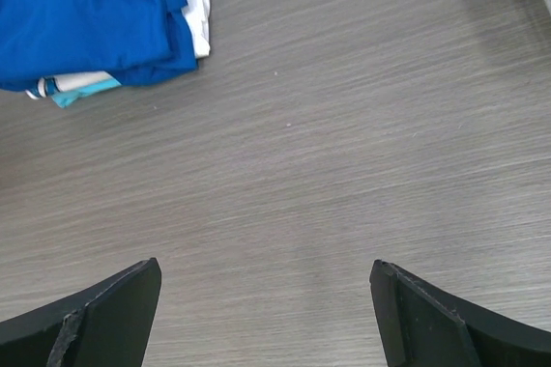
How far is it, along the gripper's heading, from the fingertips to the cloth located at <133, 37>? about 0.325 m
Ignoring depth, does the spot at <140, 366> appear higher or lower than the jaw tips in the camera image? lower
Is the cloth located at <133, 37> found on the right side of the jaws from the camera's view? nope
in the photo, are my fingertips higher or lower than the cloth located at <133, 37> lower
